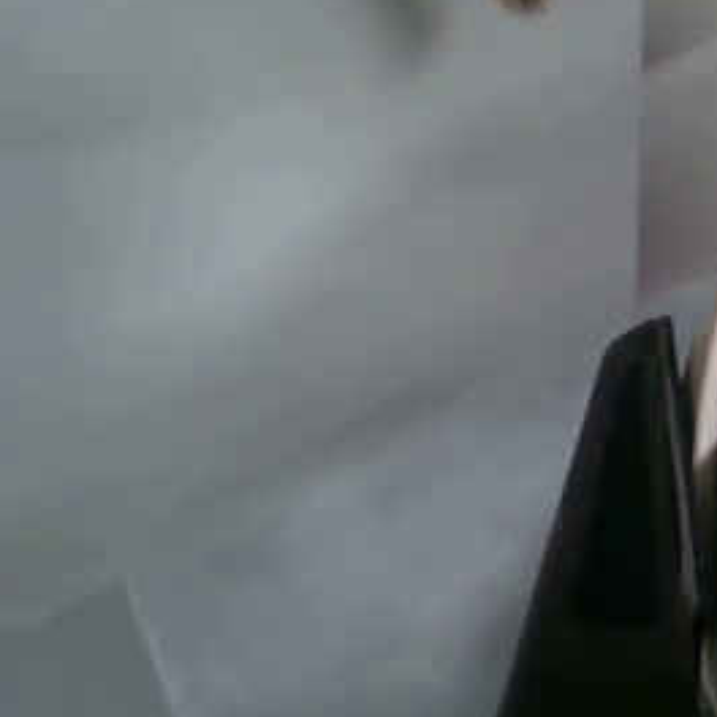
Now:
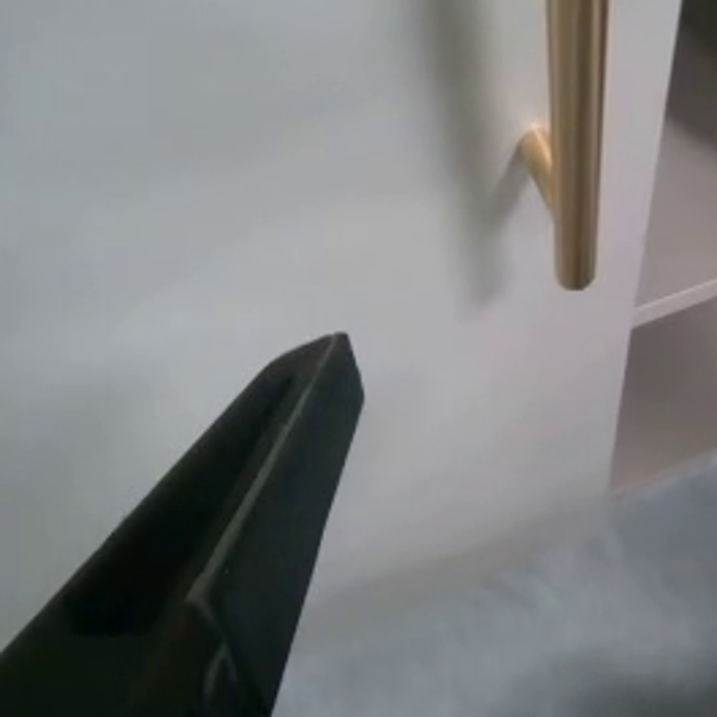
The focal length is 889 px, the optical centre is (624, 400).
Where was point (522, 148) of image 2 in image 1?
out of view
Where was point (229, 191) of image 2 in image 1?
out of view
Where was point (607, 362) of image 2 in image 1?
[613, 140]
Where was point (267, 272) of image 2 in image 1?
[41, 10]
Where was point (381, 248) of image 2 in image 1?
out of view
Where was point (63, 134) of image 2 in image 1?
out of view
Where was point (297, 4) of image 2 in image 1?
out of view
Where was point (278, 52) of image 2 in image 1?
out of view
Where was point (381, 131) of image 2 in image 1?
out of view
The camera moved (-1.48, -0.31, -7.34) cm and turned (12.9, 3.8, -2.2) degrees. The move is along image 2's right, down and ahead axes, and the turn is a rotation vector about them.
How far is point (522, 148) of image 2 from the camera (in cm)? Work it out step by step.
Match in image 1: out of view, so can't triangulate
Estimated depth ~ 22.6 cm
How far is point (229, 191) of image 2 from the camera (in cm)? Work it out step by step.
Match in image 1: out of view, so can't triangulate
Estimated depth ~ 19.2 cm
